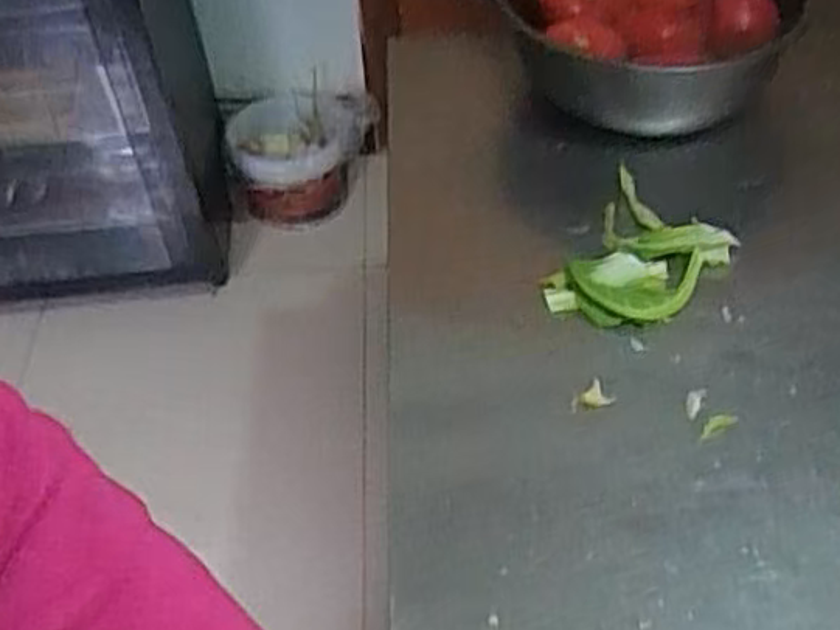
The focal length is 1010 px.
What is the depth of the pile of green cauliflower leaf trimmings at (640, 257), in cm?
77.5
